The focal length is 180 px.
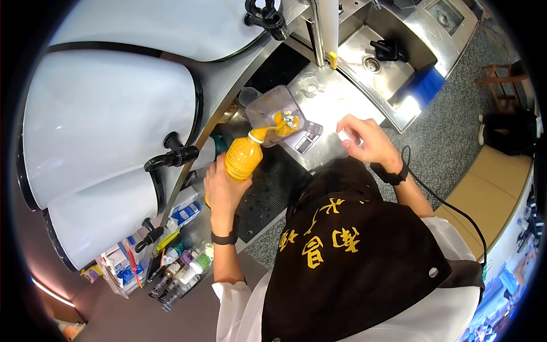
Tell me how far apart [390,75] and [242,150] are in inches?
33.47

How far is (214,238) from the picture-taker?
1.258ft

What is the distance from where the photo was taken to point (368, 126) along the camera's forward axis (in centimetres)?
29.3

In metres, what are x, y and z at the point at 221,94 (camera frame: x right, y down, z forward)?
(-0.113, -0.156, 0.287)

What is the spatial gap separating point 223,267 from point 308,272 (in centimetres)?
25.1

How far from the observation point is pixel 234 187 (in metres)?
0.408

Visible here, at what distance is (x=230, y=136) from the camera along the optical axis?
0.754 metres

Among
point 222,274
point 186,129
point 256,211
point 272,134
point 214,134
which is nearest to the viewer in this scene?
point 186,129

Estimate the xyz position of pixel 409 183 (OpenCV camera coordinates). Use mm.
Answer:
(283, 13, 312)

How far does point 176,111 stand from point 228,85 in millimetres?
106

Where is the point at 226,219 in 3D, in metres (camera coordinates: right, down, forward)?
(-0.127, 0.096, 0.379)

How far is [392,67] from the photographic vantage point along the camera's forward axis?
0.633 m

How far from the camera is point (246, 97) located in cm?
58.5

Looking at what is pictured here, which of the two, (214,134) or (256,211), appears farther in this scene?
(256,211)

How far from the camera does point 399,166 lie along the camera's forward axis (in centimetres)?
32.0

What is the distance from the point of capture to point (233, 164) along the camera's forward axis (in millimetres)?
407

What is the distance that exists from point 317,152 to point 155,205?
1.859 feet

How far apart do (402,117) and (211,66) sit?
0.644 m

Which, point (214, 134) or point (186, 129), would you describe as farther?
point (214, 134)

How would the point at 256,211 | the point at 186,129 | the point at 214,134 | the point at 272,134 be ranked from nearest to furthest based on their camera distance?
1. the point at 186,129
2. the point at 272,134
3. the point at 214,134
4. the point at 256,211

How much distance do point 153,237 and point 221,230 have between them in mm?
192

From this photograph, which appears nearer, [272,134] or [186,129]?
[186,129]

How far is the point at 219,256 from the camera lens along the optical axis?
37.7 cm
